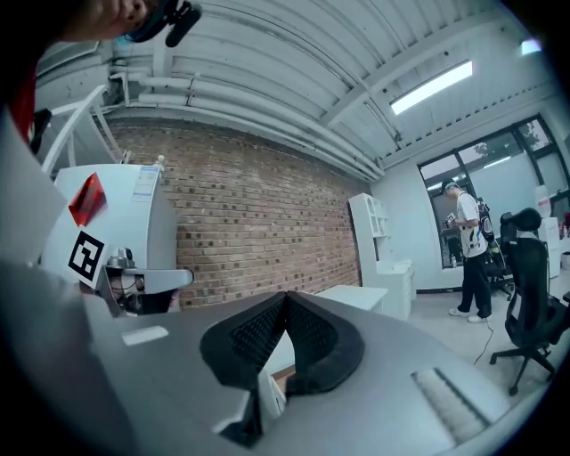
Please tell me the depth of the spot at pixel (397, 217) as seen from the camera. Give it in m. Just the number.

2.22

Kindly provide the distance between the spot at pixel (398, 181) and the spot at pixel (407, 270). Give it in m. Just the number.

1.85

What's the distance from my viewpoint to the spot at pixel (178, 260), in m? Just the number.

0.76

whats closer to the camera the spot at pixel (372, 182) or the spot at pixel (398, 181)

spot at pixel (398, 181)

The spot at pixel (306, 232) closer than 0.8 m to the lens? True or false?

False.

